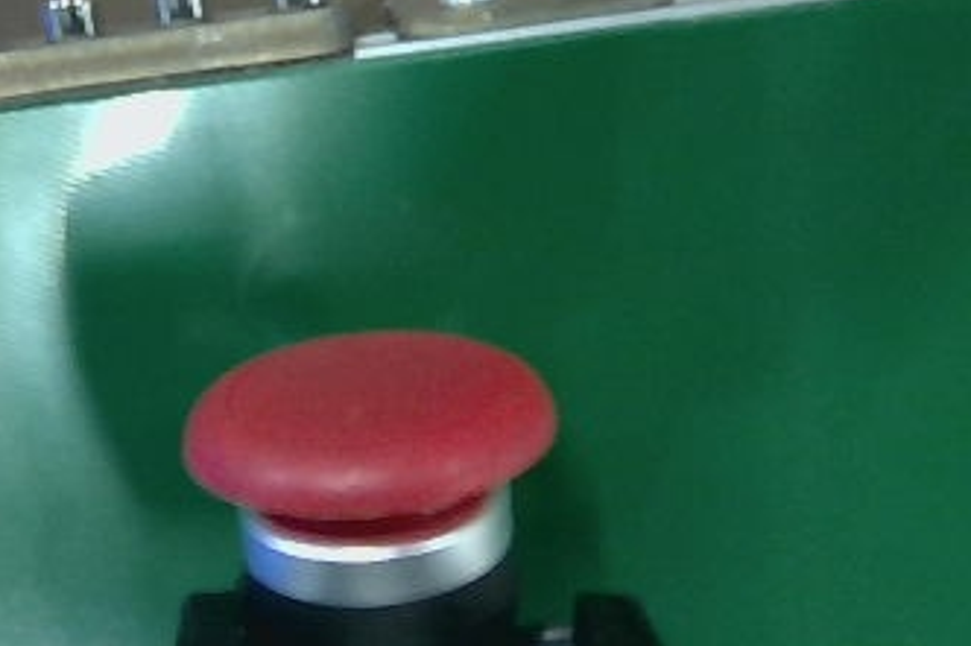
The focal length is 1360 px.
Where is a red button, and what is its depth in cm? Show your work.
Pixel: (361, 428)
Edges: (185, 432), (551, 432)
Size in pixels = 551 - 185 = 366 px
Real size ≈ 3.9 cm
Depth = focal length * real size / size in pixels = 1360 * 3.9 / 366 = 14.5 cm
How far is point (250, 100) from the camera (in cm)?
16.5
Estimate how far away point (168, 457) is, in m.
0.175
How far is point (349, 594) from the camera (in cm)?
13.3
